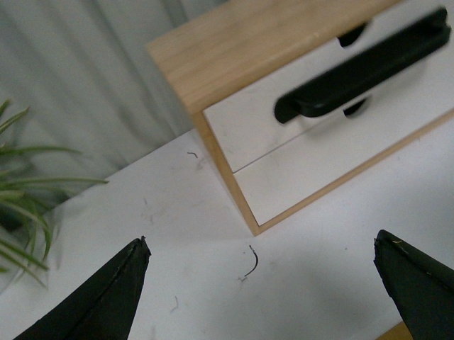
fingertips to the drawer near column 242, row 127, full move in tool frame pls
0.6 centimeters right, 2.4 centimeters down, 17.0 centimeters forward.
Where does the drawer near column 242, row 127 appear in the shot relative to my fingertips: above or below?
Above.
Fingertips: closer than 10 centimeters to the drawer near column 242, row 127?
No.
